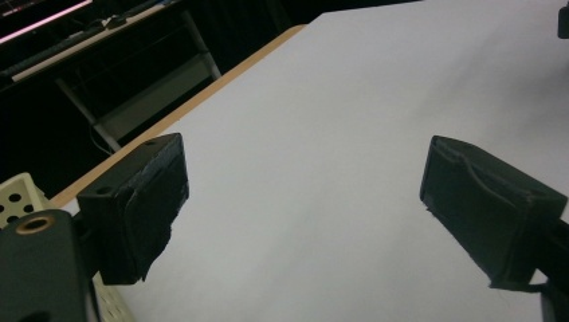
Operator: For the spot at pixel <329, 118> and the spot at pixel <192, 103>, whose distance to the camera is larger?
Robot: spot at pixel <192, 103>
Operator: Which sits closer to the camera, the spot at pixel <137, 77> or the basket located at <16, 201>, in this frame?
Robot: basket located at <16, 201>
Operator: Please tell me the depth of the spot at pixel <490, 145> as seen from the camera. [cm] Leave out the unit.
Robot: 22.3
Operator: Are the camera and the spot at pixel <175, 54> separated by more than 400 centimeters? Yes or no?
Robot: No
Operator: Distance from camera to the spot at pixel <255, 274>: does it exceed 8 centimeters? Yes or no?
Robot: Yes
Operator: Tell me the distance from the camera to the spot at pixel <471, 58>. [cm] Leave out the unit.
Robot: 32.1
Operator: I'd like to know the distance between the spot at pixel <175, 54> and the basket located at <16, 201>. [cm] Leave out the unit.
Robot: 174.8
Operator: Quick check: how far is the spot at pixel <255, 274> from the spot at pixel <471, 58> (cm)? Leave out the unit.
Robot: 32.1
